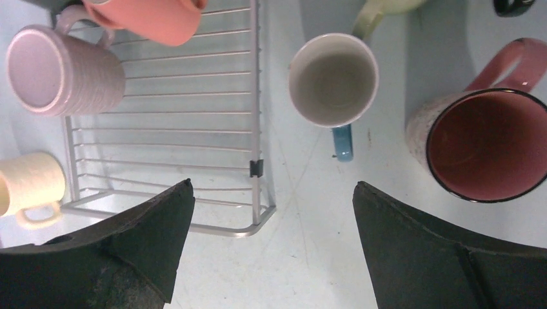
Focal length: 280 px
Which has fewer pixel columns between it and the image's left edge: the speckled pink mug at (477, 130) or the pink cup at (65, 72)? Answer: The pink cup
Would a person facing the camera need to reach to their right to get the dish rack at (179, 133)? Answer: Yes
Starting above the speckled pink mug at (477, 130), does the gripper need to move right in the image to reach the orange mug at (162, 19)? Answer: No
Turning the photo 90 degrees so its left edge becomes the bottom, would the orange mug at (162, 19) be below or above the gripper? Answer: Below
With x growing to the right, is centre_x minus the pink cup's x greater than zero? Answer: Yes
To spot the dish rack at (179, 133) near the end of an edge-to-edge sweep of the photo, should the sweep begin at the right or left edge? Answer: Right
